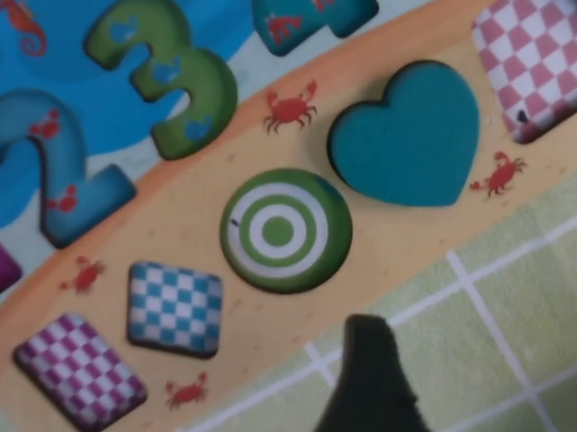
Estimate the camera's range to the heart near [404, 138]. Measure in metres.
0.166 metres.
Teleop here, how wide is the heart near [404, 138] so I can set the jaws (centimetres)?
3.7 centimetres.
